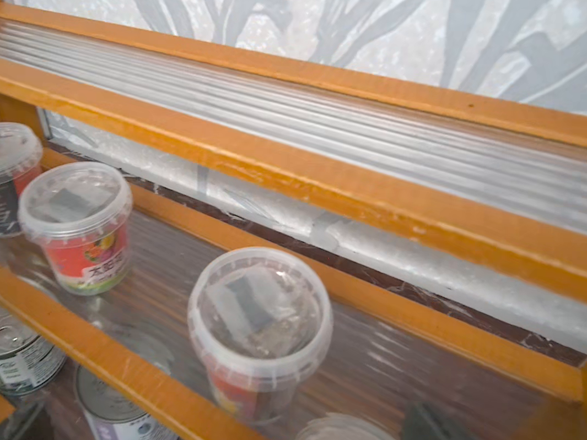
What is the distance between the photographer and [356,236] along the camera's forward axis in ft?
1.813

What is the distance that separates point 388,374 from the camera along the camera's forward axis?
243mm

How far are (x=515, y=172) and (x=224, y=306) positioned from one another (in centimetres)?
13.2

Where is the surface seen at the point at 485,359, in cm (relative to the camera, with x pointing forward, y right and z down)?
(25.1, 11.2, 7.8)

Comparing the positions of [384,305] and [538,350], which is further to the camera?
[538,350]

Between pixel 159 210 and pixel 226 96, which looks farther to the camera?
pixel 159 210

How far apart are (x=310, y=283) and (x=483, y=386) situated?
0.419ft

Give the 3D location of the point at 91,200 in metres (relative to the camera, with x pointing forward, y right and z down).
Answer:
(0.225, -0.133, -0.012)

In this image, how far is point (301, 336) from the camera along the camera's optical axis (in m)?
0.174

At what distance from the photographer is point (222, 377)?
0.541 feet

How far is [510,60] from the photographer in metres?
0.390

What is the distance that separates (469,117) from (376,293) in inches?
5.03

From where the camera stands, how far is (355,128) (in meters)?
0.171

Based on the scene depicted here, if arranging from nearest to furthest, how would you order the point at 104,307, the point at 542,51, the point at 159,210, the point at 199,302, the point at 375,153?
1. the point at 375,153
2. the point at 199,302
3. the point at 104,307
4. the point at 159,210
5. the point at 542,51

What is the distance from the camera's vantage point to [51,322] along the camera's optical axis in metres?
0.217

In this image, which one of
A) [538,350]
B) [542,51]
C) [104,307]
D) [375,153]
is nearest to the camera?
[375,153]

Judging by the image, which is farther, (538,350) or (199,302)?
(538,350)

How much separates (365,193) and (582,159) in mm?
98

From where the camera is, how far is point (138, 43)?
223mm

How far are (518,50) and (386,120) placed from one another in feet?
0.926

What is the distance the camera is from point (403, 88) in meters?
0.195

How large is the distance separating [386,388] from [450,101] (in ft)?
0.505

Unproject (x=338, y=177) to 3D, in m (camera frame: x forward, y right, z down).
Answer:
(0.130, 0.014, -0.013)
